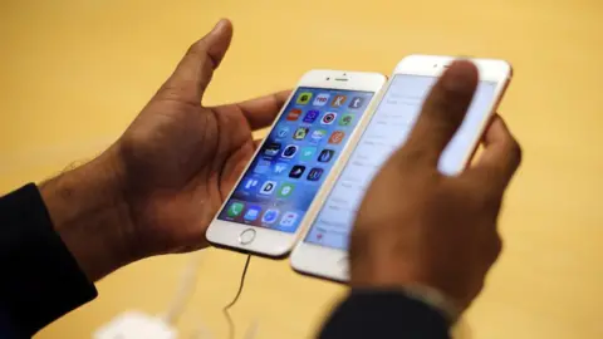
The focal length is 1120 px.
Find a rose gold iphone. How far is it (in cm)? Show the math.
Position in the image: (382, 143)
Edges: (292, 264), (478, 60)
Size in the image = sqrt((478 - 292)**2 + (264 - 60)**2) = 276 px
Actual size ~ 16.5 cm
Distance from the camera = focal length * actual size / size in the image = 1120 * 16.5 / 276 = 67.0 cm
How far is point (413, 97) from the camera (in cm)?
69.3
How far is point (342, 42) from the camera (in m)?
1.021
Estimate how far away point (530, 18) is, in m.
0.983
